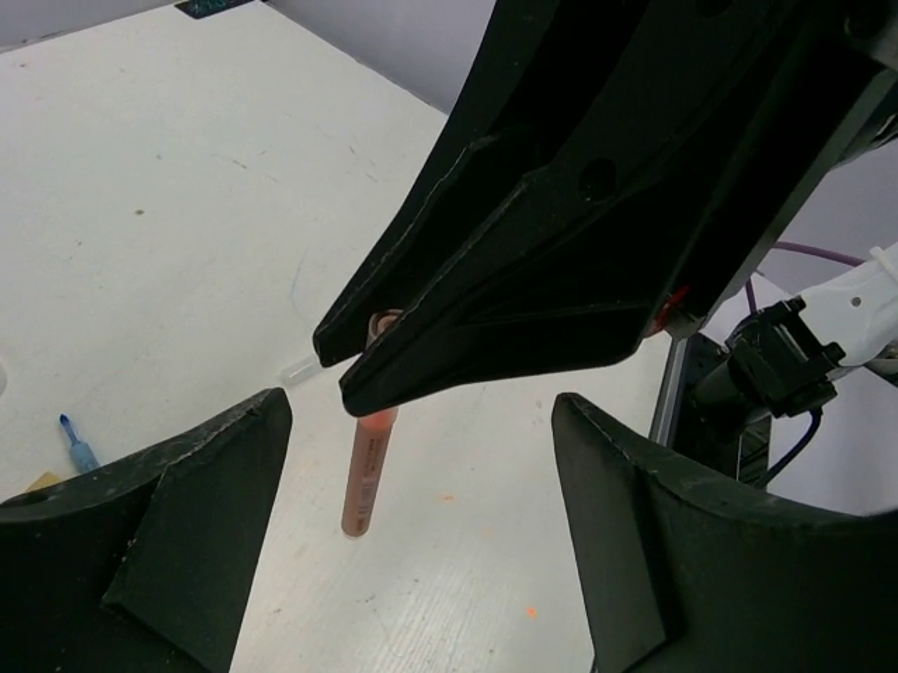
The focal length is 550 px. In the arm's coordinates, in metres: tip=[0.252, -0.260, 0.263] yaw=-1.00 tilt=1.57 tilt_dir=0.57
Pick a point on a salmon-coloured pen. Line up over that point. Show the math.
Salmon-coloured pen: at (366, 478)
Going straight down, the gripper lands at: (418, 403)
Offset right in the image ≈ -0.003 m
Offset up in the image ≈ -0.001 m
Image right, in the arm's axes = (cos(yaw), sin(yaw)) = (cos(-1.00), sin(-1.00)) = (0.540, -0.841)
Image up, in the arm's axes = (-sin(yaw), cos(yaw)) = (0.841, 0.540)
Move = offset right × image right + offset up × image up = -0.003 × (0.540, -0.841) + (-0.001) × (0.841, 0.540) = (-0.002, 0.002) m
Target = tip + move = (0.252, -0.260) + (-0.002, 0.002) = (0.250, -0.258) m
Distance to move = √((-0.002)² + 0.002²) = 0.003 m
Lined up already (within 0.02 m)? 0.003 < 0.02, so yes
